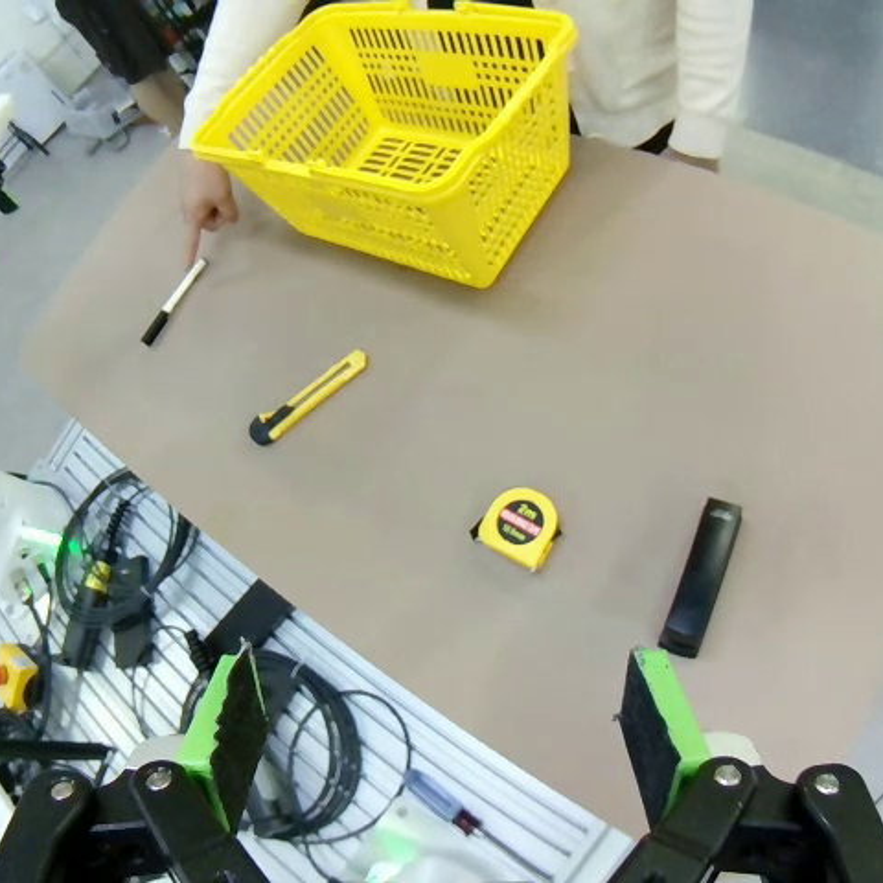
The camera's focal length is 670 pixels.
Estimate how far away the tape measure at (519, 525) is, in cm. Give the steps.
Actual size ≈ 5.8 cm
Endpoints: (503, 555), (538, 493)
Apparent size = √((538 - 503)² + (555 - 493)²) = 71 px
Distance = focal length × actual size / apparent size = 670 × 5.8 / 71 = 54.7 cm
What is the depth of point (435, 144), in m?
0.758
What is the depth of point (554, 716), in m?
0.491
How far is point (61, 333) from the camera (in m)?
0.895
